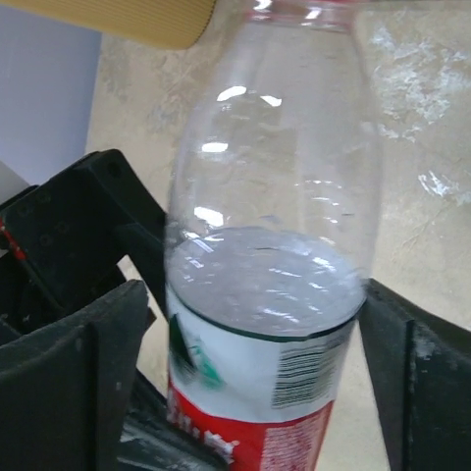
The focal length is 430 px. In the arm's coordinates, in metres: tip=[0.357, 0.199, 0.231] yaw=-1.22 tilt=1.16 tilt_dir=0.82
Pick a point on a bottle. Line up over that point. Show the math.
Bottle: at (272, 245)
Going straight down, the gripper lands at: (250, 286)
Gap right in the picture ≈ 0.022 m
Gap up in the picture ≈ 0.013 m
Picture right, in the arm's axes = (cos(yaw), sin(yaw)) = (cos(-1.22), sin(-1.22)) = (0.344, -0.939)
Picture up, in the arm's axes = (-sin(yaw), cos(yaw)) = (0.939, 0.344)
Move = gap right × picture right + gap up × picture up = 0.022 × (0.344, -0.939) + 0.013 × (0.939, 0.344) = (0.020, -0.016) m
Goal = tip + move = (0.357, 0.199) + (0.020, -0.016) = (0.377, 0.183) m
Length of the move = √(0.020² + (-0.016)²) = 0.026 m
Lined up before the move (within 0.02 m)? 0.026 ≥ 0.02, so no
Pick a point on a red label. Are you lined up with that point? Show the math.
Red label: at (260, 446)
Going straight down, the gripper lands at: (250, 286)
Gap right in the picture ≈ 0.009 m
Gap up in the picture ≈ -0.051 m
Picture right, in the arm's axes = (cos(yaw), sin(yaw)) = (cos(-1.22), sin(-1.22)) = (0.344, -0.939)
Picture up, in the arm's axes = (-sin(yaw), cos(yaw)) = (0.939, 0.344)
Move = gap right × picture right + gap up × picture up = 0.009 × (0.344, -0.939) + (-0.051) × (0.939, 0.344) = (-0.045, -0.026) m
Goal = tip + move = (0.357, 0.199) + (-0.045, -0.026) = (0.312, 0.173) m
Length of the move = √((-0.045)² + (-0.026)²) = 0.052 m
Lined up (within 0.02 m)? 0.052 ≥ 0.02, so no
